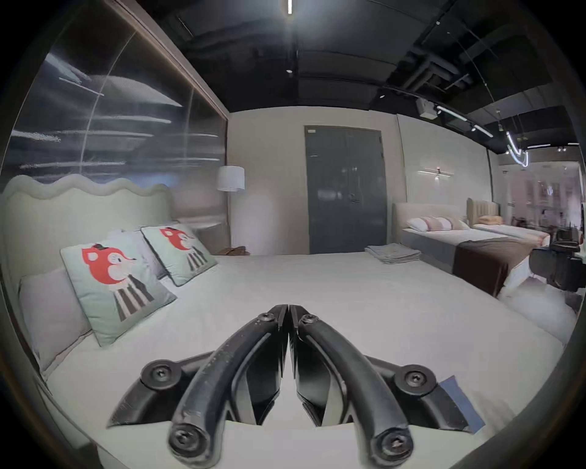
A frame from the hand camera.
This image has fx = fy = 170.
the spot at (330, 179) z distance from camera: 2.76 meters
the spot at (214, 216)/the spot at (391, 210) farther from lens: the spot at (391, 210)
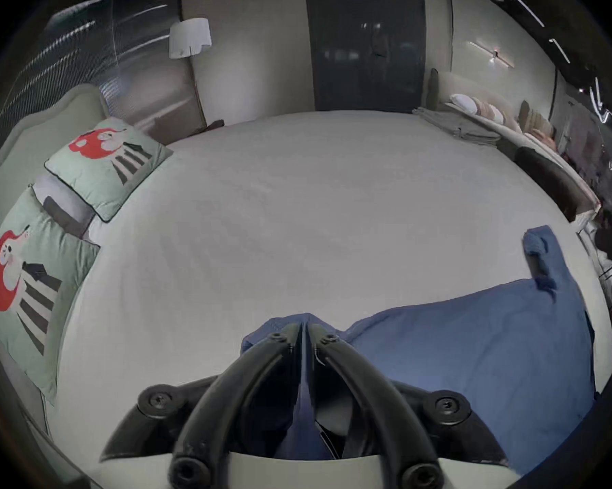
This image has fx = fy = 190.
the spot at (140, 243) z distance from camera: 0.29 meters
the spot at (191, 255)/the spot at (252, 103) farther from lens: the spot at (252, 103)
